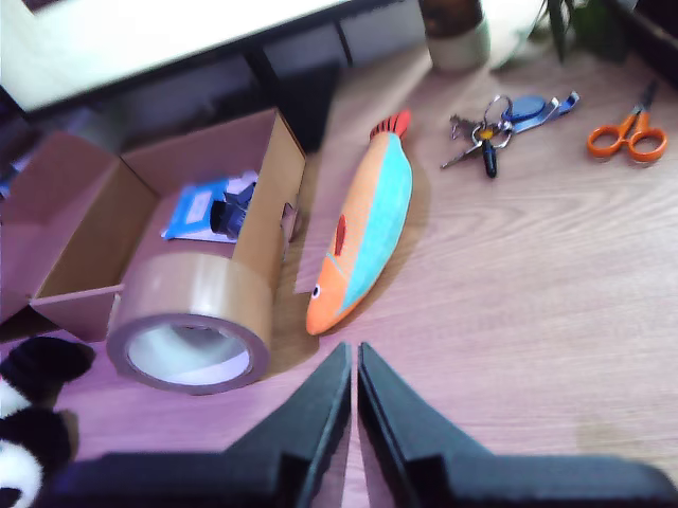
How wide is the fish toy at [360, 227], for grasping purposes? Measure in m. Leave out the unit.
0.049
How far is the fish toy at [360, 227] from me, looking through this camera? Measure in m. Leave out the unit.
0.353
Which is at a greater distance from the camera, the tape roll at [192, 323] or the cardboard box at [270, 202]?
cardboard box
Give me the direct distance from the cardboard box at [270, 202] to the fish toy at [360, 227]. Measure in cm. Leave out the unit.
11.1
